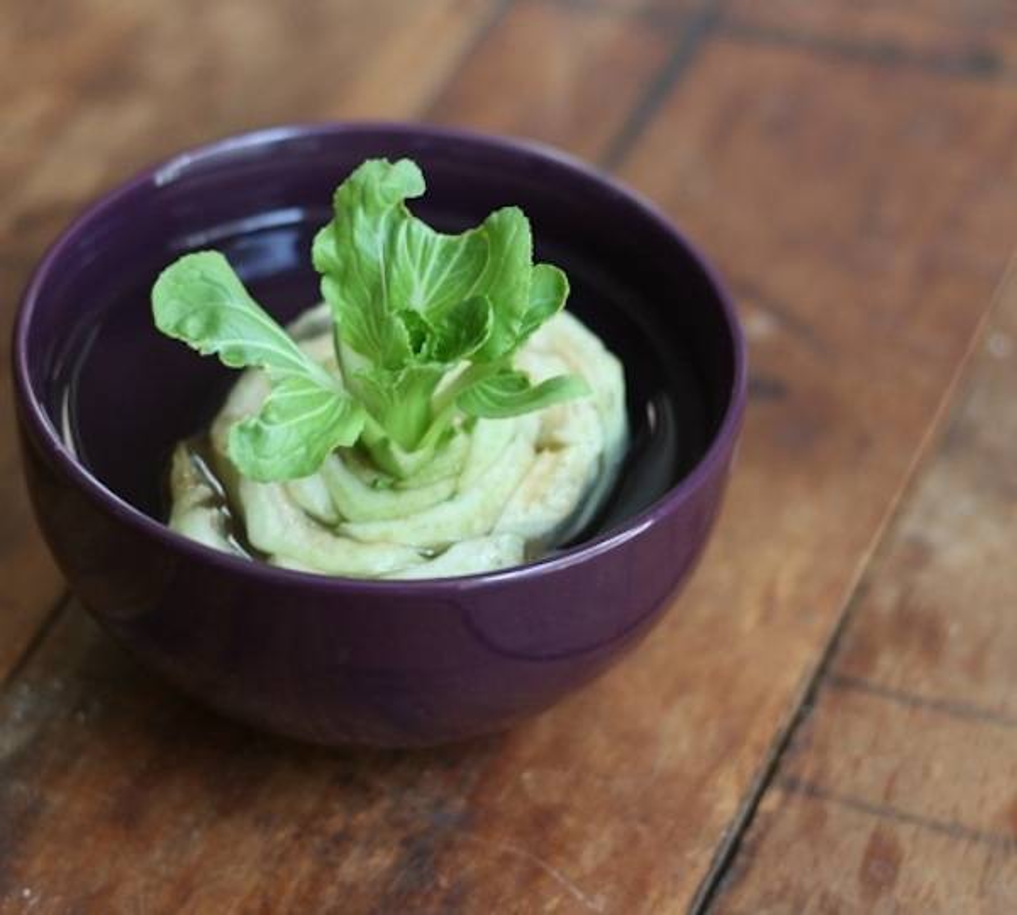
> will need to grip the regrowing lettuce, how wide is it
(in inches)
3.1 inches.
> Please, the length of the bowl rim (inches)?
5.6 inches.
